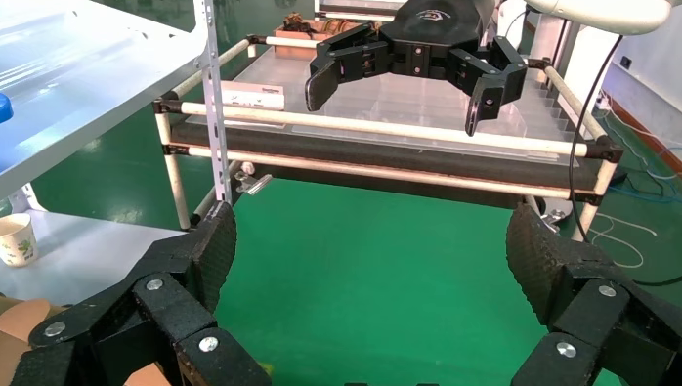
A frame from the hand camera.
Of the two, the point at <629, 68> and the point at <334, 174>, which is closest to the camera? Answer: the point at <334, 174>
Of the two, the point at <380, 179> and the point at <501, 313>, which is closest to the camera? Answer: the point at <501, 313>
Of the two, the point at <30, 234> and the point at <83, 189>, which is closest to the camera? Answer: the point at <30, 234>
From the viewpoint of this shot, is the point at <270, 89> under 73 cm away? Answer yes or no. Answer: no
